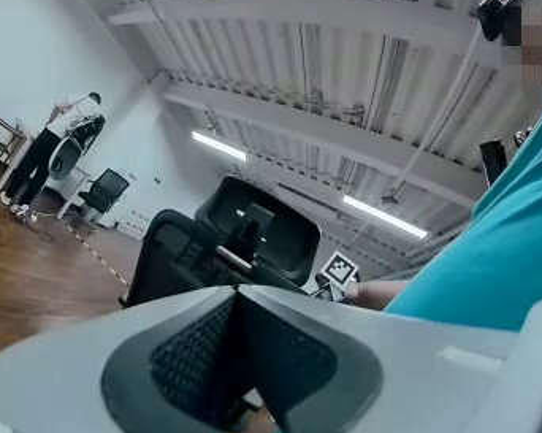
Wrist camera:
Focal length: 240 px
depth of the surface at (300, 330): 7.4 cm
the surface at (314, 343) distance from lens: 7.0 cm
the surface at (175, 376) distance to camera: 6.6 cm
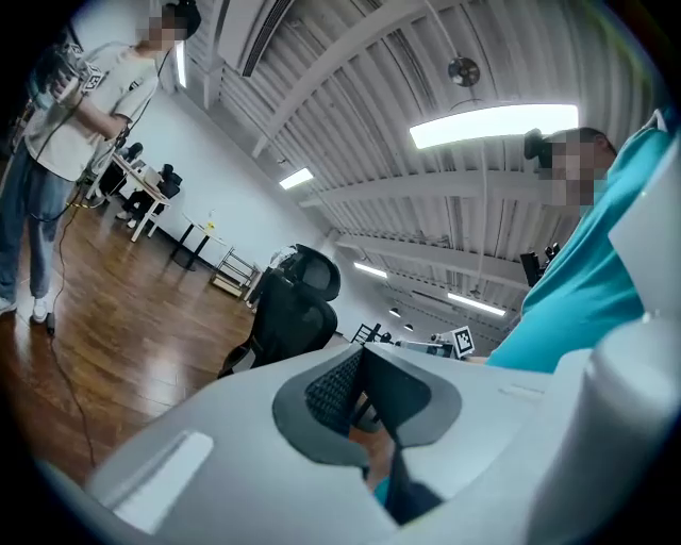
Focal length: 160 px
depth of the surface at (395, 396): 6.9 cm
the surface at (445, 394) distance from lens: 4.7 cm
